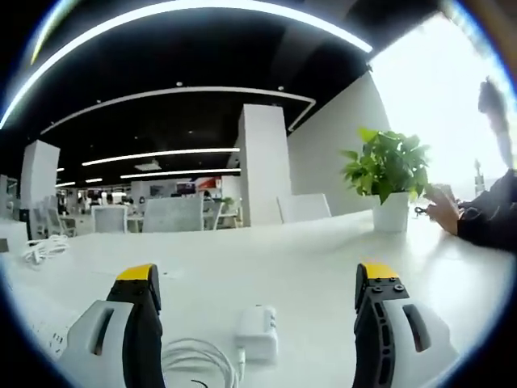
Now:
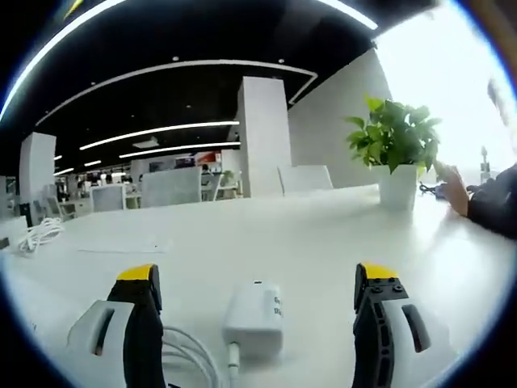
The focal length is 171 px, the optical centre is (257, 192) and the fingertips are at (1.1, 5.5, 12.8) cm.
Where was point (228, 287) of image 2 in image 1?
[233, 308]
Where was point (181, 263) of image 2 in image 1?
[189, 289]
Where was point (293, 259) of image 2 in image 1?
[289, 285]
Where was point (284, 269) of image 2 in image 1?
[281, 294]
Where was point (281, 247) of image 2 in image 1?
[279, 275]
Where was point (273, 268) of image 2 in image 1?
[272, 293]
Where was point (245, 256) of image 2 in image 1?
[247, 283]
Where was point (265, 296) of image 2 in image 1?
[265, 313]
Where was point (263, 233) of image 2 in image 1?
[263, 262]
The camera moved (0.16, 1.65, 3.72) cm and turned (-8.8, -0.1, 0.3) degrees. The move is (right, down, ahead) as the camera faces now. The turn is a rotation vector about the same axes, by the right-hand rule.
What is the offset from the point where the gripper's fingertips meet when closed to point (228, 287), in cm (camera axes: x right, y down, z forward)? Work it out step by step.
In image 1: (233, 308)
Lens distortion: too large to triangulate
Depth ≈ 16.1 cm
Right of the camera ≈ -3.1 cm
Down from the camera ≈ 10.1 cm
From the fingertips = (right, down, depth) − fingertips = (-3.1, 10.1, 16.1) − (1.1, 5.5, 12.8) = (-4.2, 4.6, 3.3) cm
Between the fingers? no
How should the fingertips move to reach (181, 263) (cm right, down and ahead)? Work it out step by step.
In image 1: (189, 289)
Lens distortion: too large to triangulate
Depth ≈ 21.2 cm
Right of the camera ≈ -10.9 cm
Down from the camera ≈ 10.2 cm
From the fingertips = (right, down, depth) − fingertips = (-10.9, 10.2, 21.2) − (1.1, 5.5, 12.8) = (-12.0, 4.7, 8.4) cm
Between the fingers? no
